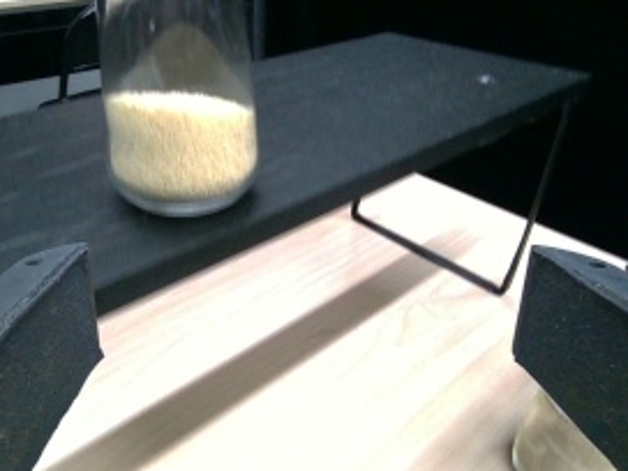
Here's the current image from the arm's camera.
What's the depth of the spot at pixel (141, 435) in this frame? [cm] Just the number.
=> 30.6
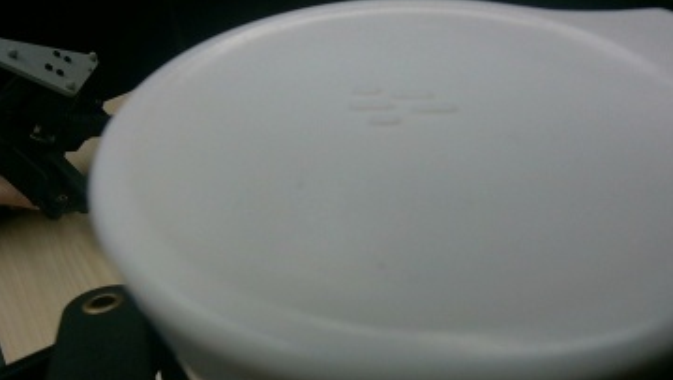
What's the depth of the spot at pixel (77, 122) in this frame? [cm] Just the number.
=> 31.8
